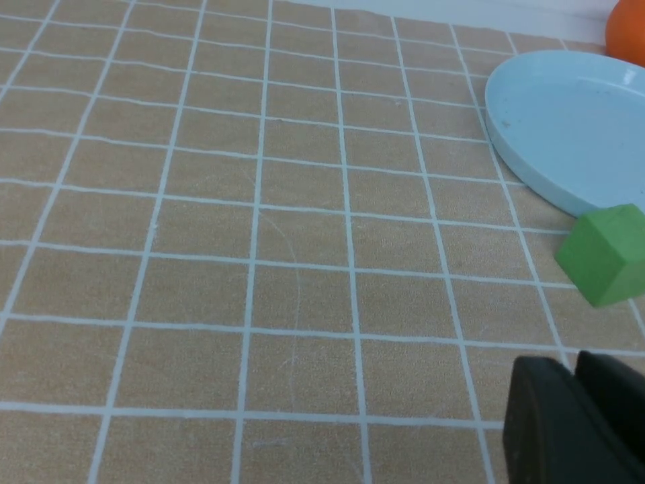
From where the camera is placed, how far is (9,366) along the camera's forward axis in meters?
0.231

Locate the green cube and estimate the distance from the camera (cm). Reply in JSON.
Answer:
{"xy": [615, 254], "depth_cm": 28.2}

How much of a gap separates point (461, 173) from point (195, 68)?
0.589 ft

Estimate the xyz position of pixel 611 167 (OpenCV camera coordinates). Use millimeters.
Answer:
(182, -47, 382)

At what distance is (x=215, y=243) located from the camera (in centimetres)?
28.9

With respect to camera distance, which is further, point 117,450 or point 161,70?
point 161,70

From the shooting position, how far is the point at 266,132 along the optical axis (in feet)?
1.166

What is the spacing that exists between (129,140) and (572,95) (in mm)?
307

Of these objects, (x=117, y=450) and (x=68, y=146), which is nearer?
(x=117, y=450)

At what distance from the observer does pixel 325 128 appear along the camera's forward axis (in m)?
0.367

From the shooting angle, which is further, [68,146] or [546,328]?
[68,146]

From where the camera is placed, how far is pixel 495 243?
1.053 feet

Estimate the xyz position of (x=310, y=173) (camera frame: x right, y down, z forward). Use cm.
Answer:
(-0.6, -3.8, 33.6)

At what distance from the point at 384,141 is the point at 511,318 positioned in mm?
138

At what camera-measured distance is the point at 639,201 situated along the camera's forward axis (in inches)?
14.28

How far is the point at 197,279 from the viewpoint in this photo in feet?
0.894

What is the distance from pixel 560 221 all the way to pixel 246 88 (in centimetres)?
20.5

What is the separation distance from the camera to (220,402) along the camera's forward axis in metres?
0.233
